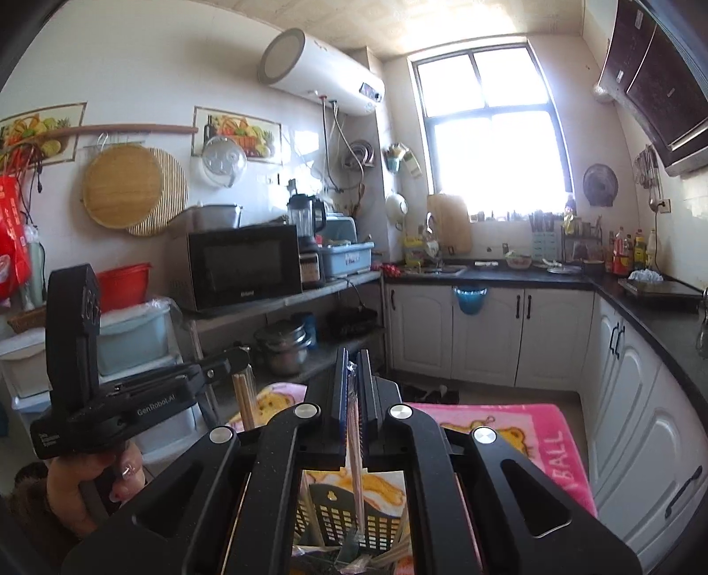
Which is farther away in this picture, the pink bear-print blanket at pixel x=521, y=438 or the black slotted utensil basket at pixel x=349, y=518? the pink bear-print blanket
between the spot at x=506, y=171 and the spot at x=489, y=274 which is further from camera the spot at x=506, y=171
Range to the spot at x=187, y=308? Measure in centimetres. around 84.0 cm
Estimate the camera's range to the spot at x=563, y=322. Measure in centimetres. around 108.7 cm
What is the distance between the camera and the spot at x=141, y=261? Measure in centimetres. around 87.2 cm
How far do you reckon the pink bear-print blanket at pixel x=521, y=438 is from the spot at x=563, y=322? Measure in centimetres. around 100.0 cm
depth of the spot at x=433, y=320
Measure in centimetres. around 154.4 cm
